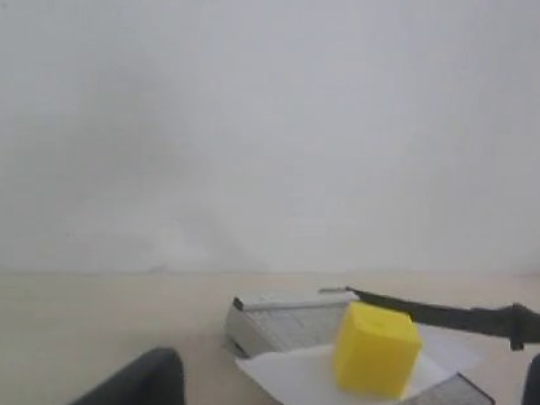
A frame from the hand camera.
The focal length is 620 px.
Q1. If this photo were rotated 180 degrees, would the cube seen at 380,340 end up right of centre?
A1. no

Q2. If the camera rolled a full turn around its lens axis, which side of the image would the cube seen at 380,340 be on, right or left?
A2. right

